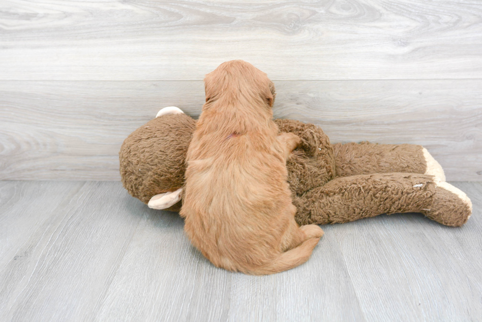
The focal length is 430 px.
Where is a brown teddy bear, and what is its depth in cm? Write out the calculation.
Pixel: (308, 173)
Edge pixels: (119, 153), (466, 195)
Size in pixels = √((466 − 119)² + (195 − 153)²) = 350 px
Real size ≈ 54.0 cm
Distance = focal length × real size / size in pixels = 430 × 54.0 / 350 = 66.3 cm
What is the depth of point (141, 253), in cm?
62.9
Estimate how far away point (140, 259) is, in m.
0.618
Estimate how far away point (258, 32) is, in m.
0.695
